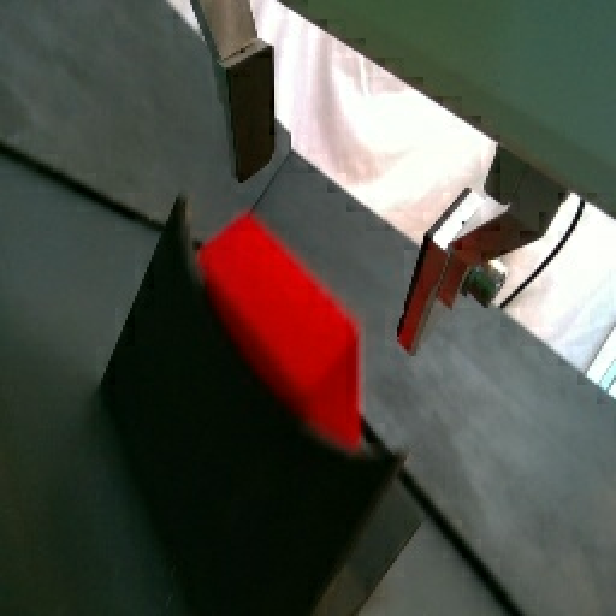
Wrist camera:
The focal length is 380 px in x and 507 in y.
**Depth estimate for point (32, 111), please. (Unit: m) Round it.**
0.30

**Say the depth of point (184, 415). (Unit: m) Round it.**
0.14

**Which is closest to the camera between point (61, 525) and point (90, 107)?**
point (61, 525)

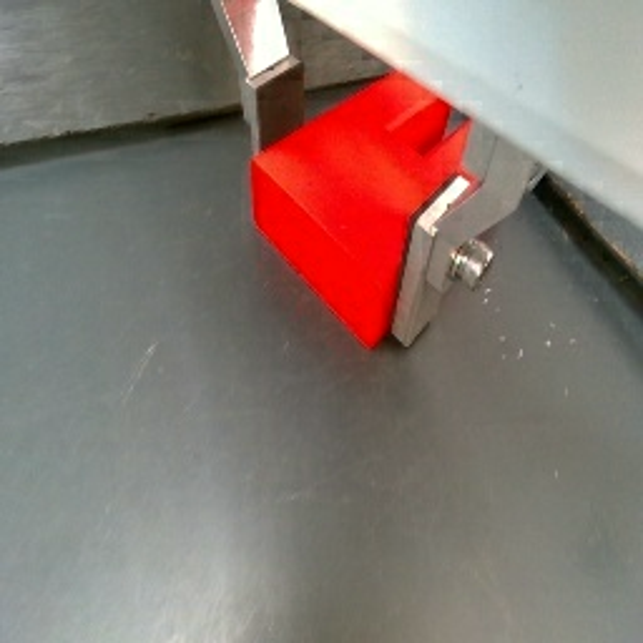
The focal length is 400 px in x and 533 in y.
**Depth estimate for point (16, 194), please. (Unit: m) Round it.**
0.16

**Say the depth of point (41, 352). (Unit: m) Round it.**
0.12

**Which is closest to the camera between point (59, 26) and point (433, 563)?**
point (433, 563)

